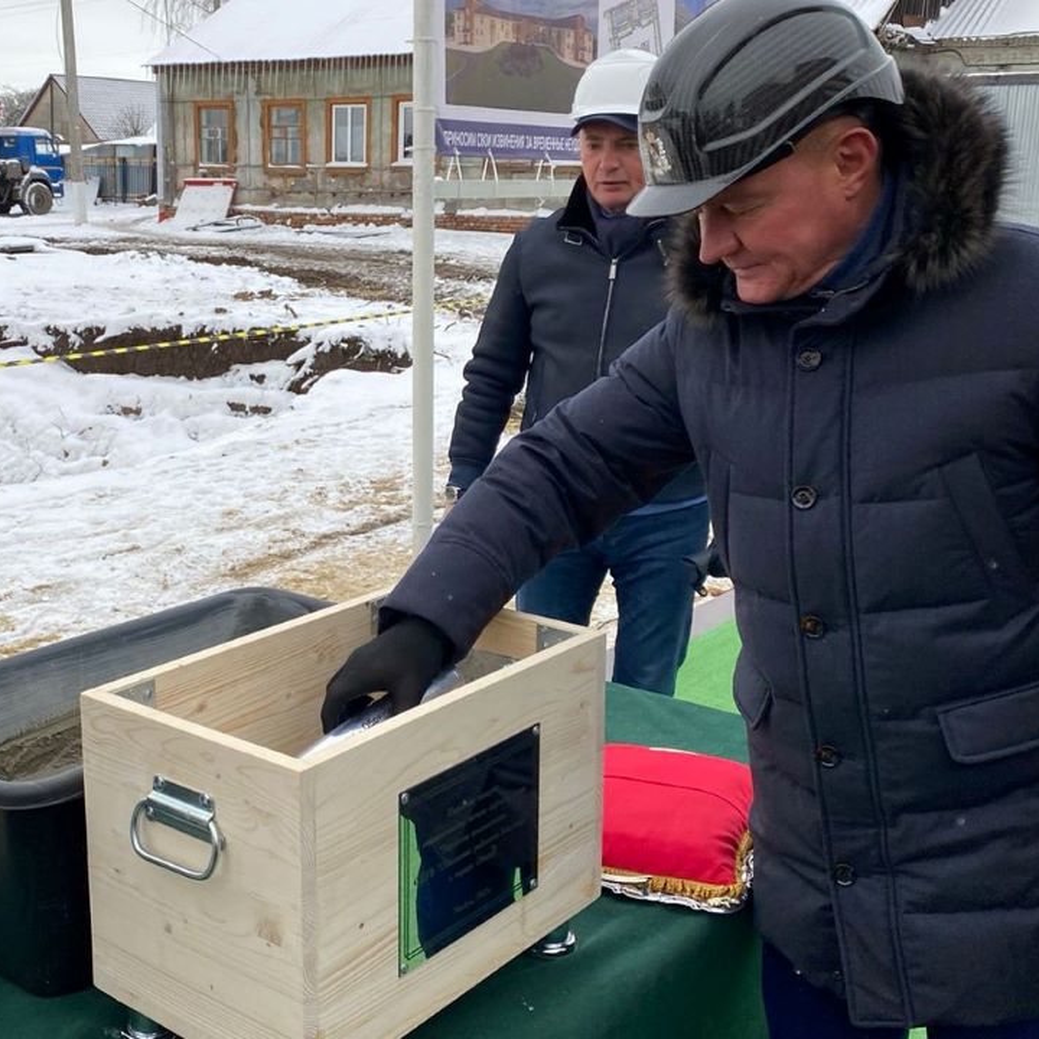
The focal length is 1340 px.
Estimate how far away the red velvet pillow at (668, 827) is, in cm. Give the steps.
Endpoints: (676, 749), (676, 905)
Physical size ≈ 22.6 cm
Size in the image = 905 − 749 = 156 px
Distance = focal length × physical size ÷ size in the image = 1340 × 22.6 ÷ 156 = 194.1 cm
